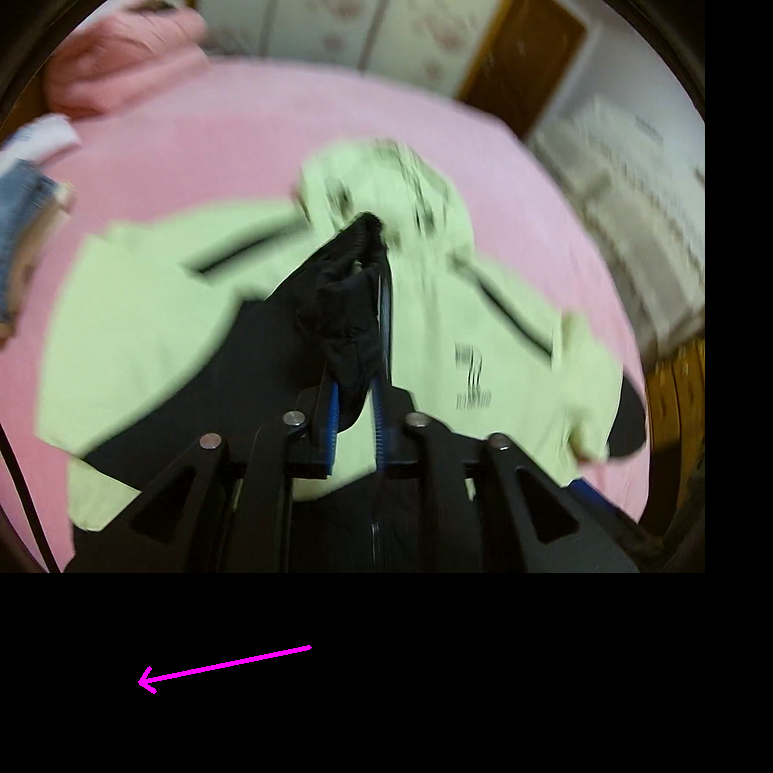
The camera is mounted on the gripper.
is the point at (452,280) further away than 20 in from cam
Nope.
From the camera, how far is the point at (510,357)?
10.9 in.
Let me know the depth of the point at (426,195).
15.3 in.
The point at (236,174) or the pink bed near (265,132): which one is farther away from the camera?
The pink bed near (265,132).
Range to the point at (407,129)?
24.8 in.
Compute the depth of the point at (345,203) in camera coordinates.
12.7 in.
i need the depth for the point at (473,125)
36.7 in.
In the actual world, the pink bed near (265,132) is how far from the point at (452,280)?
17.1 in.
